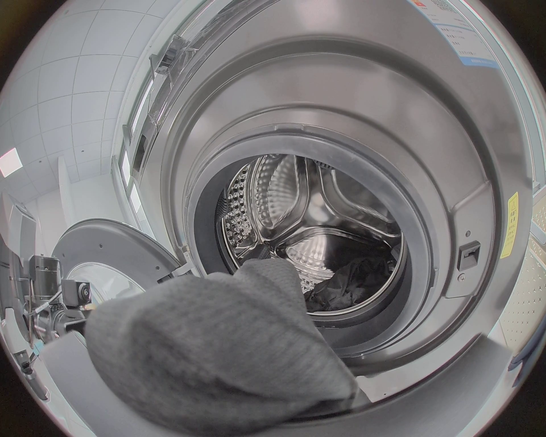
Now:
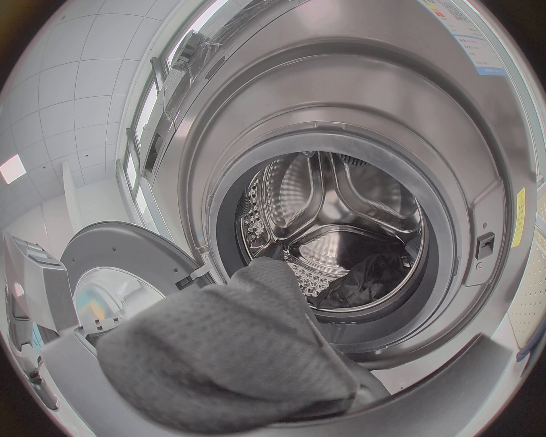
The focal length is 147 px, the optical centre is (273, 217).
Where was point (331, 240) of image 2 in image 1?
[318, 243]
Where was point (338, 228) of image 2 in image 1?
[325, 230]
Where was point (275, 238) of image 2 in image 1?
[262, 239]
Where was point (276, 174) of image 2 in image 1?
[265, 175]
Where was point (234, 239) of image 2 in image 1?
[214, 239]
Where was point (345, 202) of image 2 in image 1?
[331, 205]
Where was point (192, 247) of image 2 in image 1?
[175, 246]
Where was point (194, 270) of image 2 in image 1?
[176, 268]
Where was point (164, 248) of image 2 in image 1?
[147, 246]
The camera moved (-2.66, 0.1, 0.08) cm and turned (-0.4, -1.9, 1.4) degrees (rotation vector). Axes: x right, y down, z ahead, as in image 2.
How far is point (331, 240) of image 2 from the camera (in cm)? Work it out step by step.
Same point in image 1: (318, 243)
Lens distortion: small
Without the rotation = (318, 243) rotated by (0.4, 1.9, -1.4) degrees = (324, 241)
Disparity in x = 324 - 331 = -7 px, too small to triangulate
Depth ~ 43.7 cm
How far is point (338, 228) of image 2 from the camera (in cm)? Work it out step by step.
Same point in image 1: (325, 230)
Lens distortion: small
Without the rotation = (325, 230) rotated by (0.4, 1.9, -1.4) degrees = (331, 228)
Disparity in x = 331 - 338 = -7 px, too small to triangulate
Depth ~ 39.8 cm
